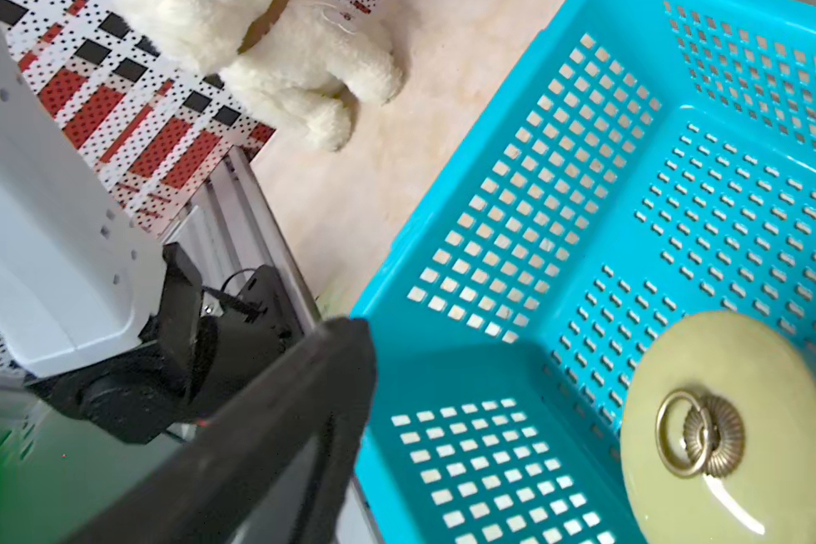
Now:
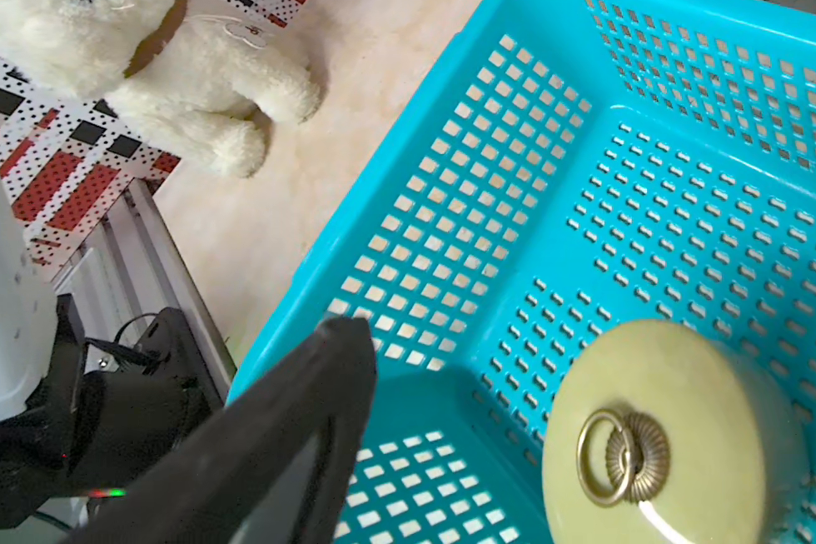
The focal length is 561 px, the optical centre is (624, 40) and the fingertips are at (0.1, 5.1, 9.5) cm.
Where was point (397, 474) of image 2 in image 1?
[478, 433]
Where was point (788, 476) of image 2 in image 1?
out of view
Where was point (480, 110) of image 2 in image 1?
[559, 103]
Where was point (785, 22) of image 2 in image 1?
out of view
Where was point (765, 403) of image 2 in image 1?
out of view
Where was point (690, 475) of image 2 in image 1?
[764, 458]
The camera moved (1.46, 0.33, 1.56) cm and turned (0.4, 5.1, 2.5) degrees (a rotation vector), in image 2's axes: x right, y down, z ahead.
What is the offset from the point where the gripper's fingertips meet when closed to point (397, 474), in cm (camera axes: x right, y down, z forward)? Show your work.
In image 1: (478, 433)
Lens distortion: small
Without the rotation = (478, 433) rotated by (-0.4, -5.1, -2.5) degrees = (441, 457)
Shift in x = 441 - 397 = 44 px
Pixels from centre = 441 - 624 = -183 px
Depth = (focal length × move right - pixels from centre × move ahead) / shift = (561 × 1.46 - (-183) × 1.56) / 44 = (819.06 - (-285.48)) / 44 = 1104.54 / 44 = 25.1 cm
Right of the camera ≈ -10.2 cm
Down from the camera ≈ 18.2 cm
Offset = (right, down, depth) - fingertips = (-10.2, 18.2, 25.1) - (0.1, 5.1, 9.5) = (-10.3, 13.1, 15.6) cm
Between the fingers? no
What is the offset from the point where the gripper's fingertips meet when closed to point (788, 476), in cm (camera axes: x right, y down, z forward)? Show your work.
In image 1: out of view, so can't triangulate
Depth by eye ≈ 19.4 cm
Right of the camera ≈ 5.7 cm
Down from the camera ≈ 14.1 cm
Offset = (right, down, depth) - fingertips = (5.7, 14.1, 19.4) - (0.1, 5.1, 9.5) = (5.6, 9.0, 9.9) cm
Between the fingers? no
